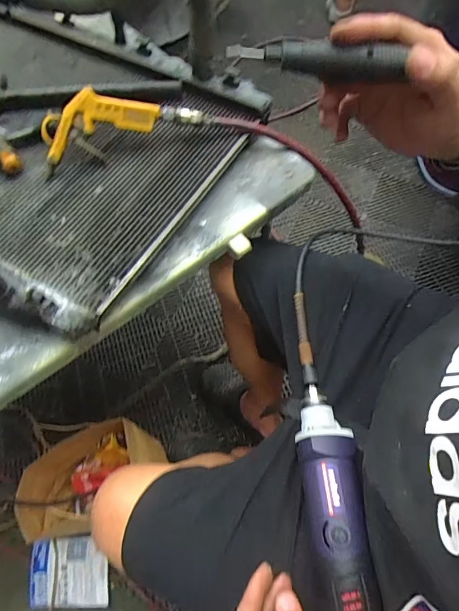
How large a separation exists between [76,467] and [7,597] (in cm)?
34.7

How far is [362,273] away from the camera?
515 millimetres

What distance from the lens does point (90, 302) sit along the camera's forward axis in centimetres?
41.7

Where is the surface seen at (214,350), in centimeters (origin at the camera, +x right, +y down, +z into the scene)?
(-4.3, 13.1, 110.5)

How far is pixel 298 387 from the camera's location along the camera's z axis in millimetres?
480

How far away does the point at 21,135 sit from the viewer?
513mm

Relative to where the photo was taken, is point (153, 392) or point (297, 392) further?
point (153, 392)

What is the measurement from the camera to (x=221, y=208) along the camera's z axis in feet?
1.699

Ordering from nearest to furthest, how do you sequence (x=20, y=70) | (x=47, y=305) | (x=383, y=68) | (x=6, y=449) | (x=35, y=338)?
(x=383, y=68) < (x=47, y=305) < (x=35, y=338) < (x=20, y=70) < (x=6, y=449)

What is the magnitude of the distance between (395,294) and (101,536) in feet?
1.521

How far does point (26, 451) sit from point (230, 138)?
0.923 metres

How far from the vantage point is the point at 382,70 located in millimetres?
281

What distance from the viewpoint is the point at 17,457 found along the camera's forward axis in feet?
3.181

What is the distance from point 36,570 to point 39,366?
2.426 feet

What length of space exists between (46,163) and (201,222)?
0.713 ft

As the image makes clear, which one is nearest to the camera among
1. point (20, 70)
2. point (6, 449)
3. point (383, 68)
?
point (383, 68)

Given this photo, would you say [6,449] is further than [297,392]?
Yes

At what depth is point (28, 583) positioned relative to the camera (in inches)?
34.44

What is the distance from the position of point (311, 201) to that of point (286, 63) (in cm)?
34.2

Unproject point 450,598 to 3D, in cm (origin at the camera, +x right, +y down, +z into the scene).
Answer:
(14.9, 19.7, 25.4)

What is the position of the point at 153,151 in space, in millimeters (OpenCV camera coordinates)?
(-104, -212, 520)

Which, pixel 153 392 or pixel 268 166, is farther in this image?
pixel 153 392

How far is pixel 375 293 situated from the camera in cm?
48.9
